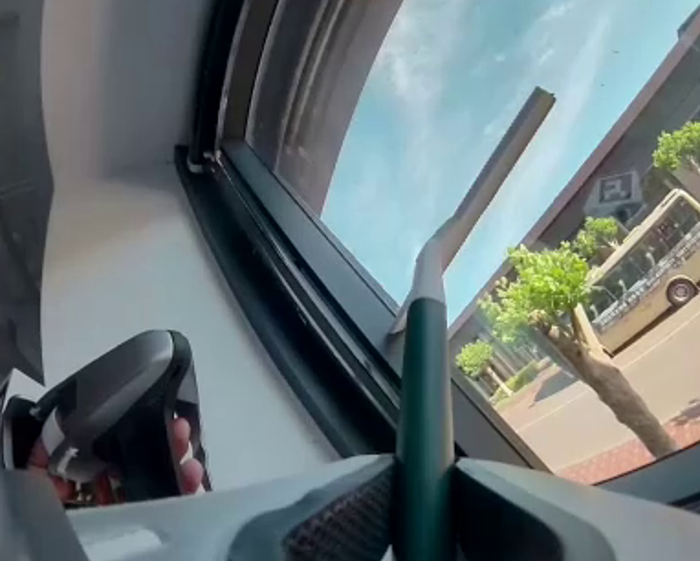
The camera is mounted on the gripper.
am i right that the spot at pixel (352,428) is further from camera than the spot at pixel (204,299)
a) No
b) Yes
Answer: a
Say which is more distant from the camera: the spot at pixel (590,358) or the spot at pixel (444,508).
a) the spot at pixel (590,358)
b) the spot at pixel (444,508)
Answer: a
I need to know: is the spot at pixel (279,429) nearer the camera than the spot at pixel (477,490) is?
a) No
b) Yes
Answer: a
